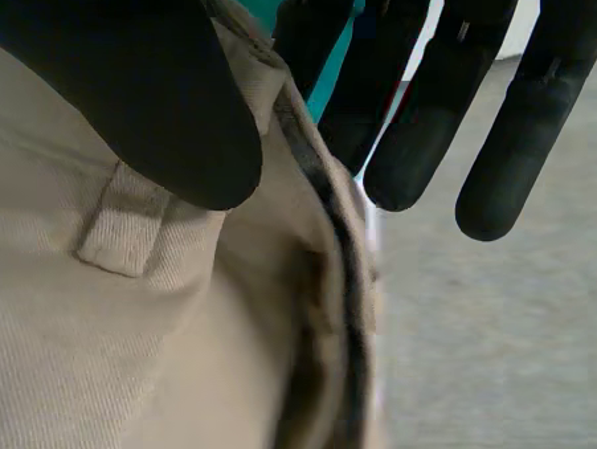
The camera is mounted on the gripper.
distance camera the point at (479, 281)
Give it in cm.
65.2 centimetres or so.

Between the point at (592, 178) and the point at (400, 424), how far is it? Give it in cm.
About 39.8 centimetres, straight-line.

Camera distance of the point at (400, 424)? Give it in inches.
I'd say 24.0 inches.

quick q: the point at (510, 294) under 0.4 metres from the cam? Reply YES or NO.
NO

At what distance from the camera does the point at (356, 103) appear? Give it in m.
Looks like 0.151 metres.

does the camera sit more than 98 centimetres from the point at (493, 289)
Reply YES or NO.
NO

